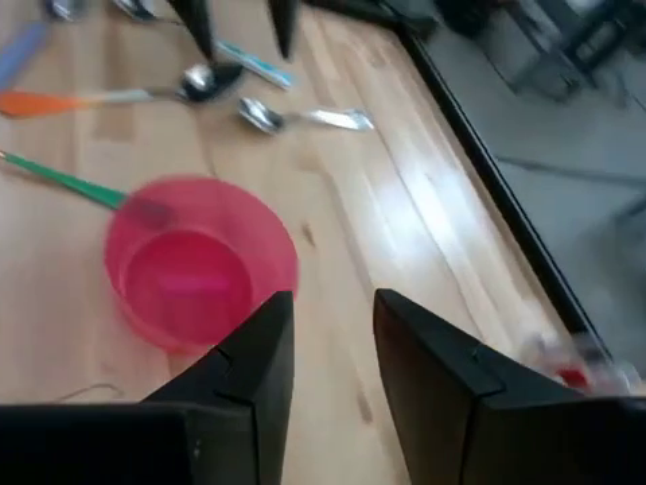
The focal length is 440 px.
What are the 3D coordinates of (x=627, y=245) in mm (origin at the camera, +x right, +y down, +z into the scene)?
(1826, 20, 2706)

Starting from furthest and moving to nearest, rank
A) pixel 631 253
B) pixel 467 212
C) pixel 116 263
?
pixel 631 253, pixel 467 212, pixel 116 263

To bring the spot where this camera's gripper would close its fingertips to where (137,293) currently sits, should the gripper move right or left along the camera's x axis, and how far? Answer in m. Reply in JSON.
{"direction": "left", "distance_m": 0.123}

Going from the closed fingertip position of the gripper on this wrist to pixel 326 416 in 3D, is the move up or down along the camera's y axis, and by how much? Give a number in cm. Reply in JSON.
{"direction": "down", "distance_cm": 9.8}

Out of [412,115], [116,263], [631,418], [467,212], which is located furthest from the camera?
[412,115]

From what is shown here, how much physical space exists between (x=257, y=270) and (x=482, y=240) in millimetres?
276

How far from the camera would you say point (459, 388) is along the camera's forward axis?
64 mm

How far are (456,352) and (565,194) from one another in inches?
118.55

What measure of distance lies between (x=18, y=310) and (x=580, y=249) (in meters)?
2.68

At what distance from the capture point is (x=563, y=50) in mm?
3088

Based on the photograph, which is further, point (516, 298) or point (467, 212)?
point (467, 212)

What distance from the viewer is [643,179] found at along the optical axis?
134.69 inches

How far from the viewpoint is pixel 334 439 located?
287 mm

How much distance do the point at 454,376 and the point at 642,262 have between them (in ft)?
10.55

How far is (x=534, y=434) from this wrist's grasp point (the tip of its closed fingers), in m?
0.06

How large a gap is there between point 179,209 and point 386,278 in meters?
0.18

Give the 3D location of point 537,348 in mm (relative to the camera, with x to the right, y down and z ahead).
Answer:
(204, 101, 428)

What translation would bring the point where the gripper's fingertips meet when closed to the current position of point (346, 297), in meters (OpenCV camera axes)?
(0.013, 0.026, 0.245)

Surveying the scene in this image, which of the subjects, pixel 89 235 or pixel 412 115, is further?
pixel 412 115

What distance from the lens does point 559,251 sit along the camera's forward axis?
7.606 ft

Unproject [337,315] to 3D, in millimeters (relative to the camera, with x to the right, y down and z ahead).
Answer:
(10, 56, 340)

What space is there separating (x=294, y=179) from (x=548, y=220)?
93.80 inches

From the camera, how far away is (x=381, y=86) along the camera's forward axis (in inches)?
22.34

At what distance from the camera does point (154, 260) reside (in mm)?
291

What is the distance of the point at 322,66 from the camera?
52.7 centimetres

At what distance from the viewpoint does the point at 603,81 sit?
161.12 inches

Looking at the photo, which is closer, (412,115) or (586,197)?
(412,115)
